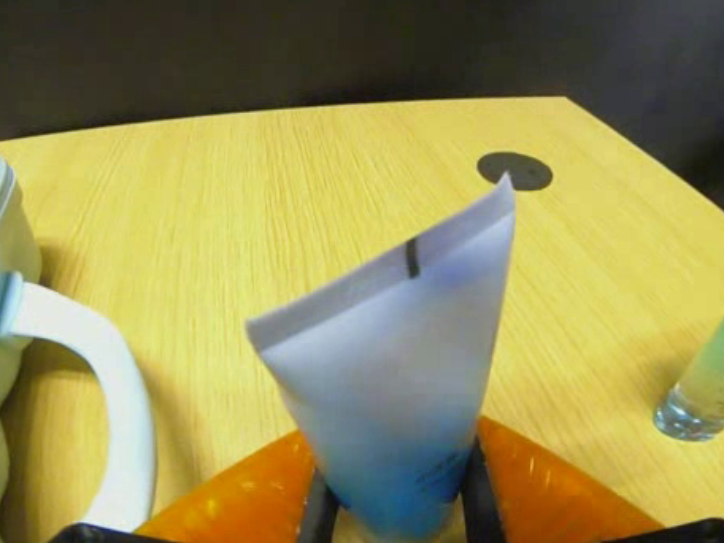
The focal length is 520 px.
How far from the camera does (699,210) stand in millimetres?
294

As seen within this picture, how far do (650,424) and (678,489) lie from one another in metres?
0.036

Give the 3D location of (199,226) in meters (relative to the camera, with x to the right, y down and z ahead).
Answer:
(-0.090, -0.026, 0.267)

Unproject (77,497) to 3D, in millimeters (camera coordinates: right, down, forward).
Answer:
(-107, 98, 148)

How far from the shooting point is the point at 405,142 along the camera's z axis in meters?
0.350

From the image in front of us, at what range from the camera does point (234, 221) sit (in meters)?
0.272

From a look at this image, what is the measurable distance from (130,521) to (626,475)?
0.547 feet

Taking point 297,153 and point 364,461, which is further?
point 297,153

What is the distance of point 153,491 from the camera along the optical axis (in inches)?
4.96

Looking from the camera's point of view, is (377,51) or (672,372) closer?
(672,372)

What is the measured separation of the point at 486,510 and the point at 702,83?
52.1 centimetres

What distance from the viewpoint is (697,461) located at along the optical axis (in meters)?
0.157

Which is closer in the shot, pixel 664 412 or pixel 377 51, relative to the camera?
pixel 664 412

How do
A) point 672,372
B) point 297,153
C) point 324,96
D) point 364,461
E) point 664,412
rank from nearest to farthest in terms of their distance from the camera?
1. point 364,461
2. point 664,412
3. point 672,372
4. point 297,153
5. point 324,96

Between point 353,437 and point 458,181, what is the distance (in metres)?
0.248

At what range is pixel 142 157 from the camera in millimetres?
320

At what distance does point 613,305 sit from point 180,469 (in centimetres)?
21.0

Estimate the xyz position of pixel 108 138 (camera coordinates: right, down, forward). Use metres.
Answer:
(-0.198, -0.108, 0.341)

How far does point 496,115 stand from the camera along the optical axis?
1.297ft

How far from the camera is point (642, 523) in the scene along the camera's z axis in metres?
0.078

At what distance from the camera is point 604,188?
1.029ft

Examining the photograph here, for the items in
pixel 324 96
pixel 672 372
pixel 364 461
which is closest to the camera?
pixel 364 461

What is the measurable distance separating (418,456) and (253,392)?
4.20 inches
